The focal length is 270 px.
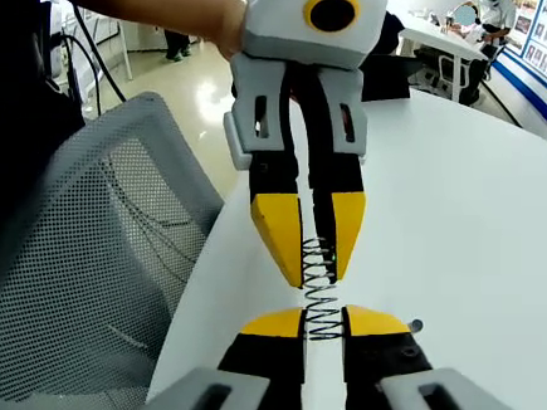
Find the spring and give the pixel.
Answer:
(318, 279)

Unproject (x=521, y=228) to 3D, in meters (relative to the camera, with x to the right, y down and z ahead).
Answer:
(0.400, 0.050, 0.295)

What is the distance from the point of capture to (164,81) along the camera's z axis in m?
2.316

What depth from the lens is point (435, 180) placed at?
36.6 cm

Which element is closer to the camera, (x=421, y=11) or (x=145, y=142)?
(x=145, y=142)

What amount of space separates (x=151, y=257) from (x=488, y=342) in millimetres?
392

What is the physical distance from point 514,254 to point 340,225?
34.8cm

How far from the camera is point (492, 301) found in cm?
22.8

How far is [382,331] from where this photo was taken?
0.082 metres

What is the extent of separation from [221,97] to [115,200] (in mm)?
2056

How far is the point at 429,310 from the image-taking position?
0.235m

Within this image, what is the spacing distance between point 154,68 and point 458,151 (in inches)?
124.10

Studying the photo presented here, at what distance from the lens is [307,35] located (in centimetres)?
12.1

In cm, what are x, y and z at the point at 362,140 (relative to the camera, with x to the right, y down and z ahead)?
(5.2, -3.8, 14.6)

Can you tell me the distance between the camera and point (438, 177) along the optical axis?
0.371 meters

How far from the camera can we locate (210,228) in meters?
0.336

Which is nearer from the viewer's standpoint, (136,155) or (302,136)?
(136,155)

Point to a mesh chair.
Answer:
(96, 250)

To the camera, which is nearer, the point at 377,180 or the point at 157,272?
the point at 157,272
